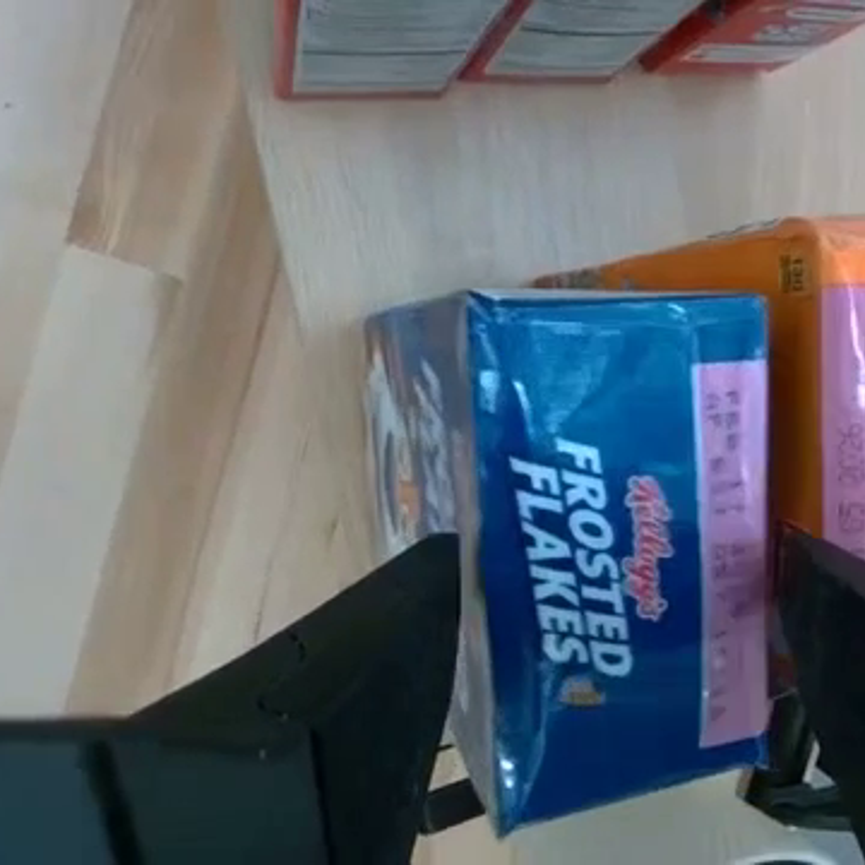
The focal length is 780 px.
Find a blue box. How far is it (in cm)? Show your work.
Position in the image: (568, 404)
Edge pixels: (566, 290), (572, 809)
Size in the image = sqrt((572 - 566)^2 + (809 - 290)^2) = 519 px
Real size ≈ 6.7 cm
Depth = focal length * real size / size in the image = 780 * 6.7 / 519 = 10.1 cm
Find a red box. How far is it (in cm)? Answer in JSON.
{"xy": [774, 37], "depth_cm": 19.5}
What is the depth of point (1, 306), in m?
0.290
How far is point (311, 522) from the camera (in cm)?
34.0
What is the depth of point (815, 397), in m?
0.105
